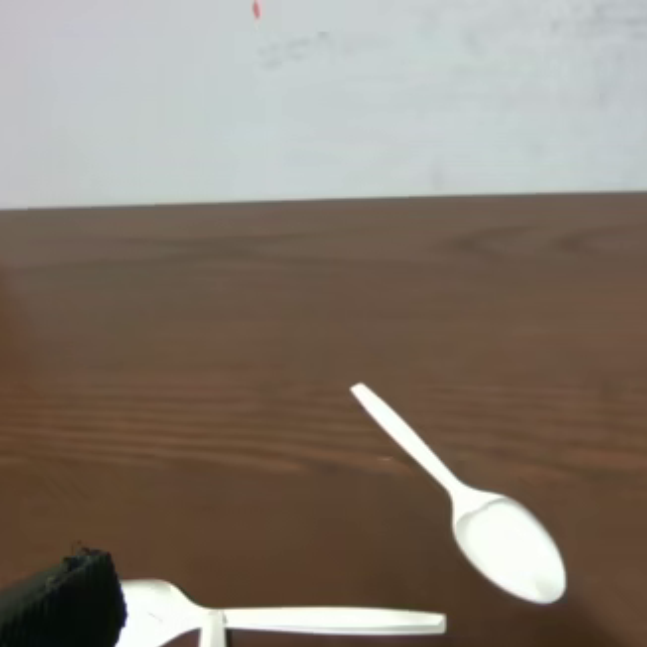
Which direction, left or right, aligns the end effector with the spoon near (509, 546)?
Right.

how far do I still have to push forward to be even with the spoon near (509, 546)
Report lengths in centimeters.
14.6 cm.

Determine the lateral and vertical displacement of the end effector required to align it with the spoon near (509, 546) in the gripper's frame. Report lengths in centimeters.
Right 4.2 cm, down 12.5 cm.

